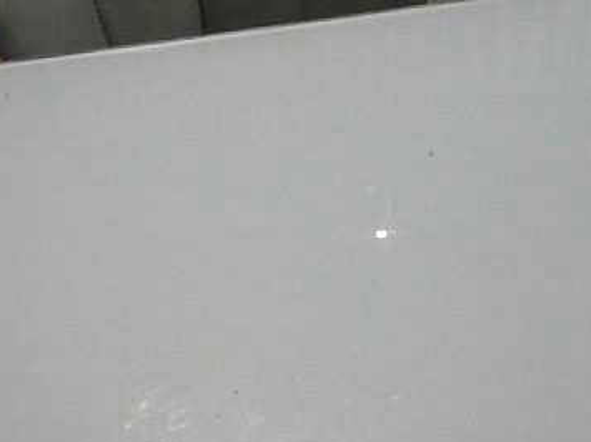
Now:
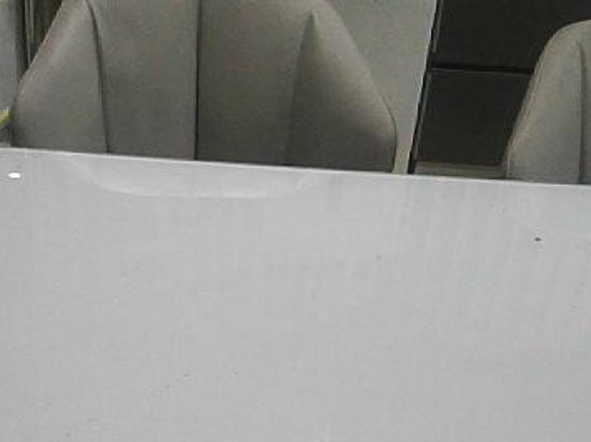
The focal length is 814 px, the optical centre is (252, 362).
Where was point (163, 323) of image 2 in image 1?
[203, 308]
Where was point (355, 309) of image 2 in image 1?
[415, 243]
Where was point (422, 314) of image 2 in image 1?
[493, 236]
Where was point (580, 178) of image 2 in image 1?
out of view
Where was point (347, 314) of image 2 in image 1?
[406, 252]
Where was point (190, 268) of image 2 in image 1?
[220, 214]
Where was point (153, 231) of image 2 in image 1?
[171, 162]
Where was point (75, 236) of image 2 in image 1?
[87, 189]
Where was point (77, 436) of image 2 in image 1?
out of view
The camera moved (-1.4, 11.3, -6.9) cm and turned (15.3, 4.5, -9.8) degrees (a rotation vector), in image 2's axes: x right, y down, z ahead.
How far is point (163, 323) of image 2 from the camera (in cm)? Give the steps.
Match in image 1: (203, 308)
Lens distortion: small
With the camera's turn undone = (203, 308) rotated by (-15.3, -4.5, 9.8) degrees = (128, 514)
Disparity in y = 514 − 323 = 191 px
Pixels from centre = 514 − 362 = 152 px
Depth = (focal length × move down − pixels from centre × move ahead) ÷ disparity = (814 × 11.3 − 152 × (-6.9)) ÷ 191 = (9198.2 − (-1048.8)) ÷ 191 = 10247 ÷ 191 = 53.6 cm
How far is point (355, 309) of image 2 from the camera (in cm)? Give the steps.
Match in image 1: (415, 243)
Lens distortion: small
With the camera's turn undone = (415, 243) rotated by (-15.3, -4.5, 9.8) degrees = (349, 485)
Disparity in y = 485 − 309 = 176 px
Pixels from centre = 485 − 362 = 123 px
Depth = (focal length × move down − pixels from centre × move ahead) ÷ disparity = (814 × 11.3 − 123 × (-6.9)) ÷ 176 = (9198.2 − (-848.7)) ÷ 176 = 10046.9 ÷ 176 = 57.1 cm
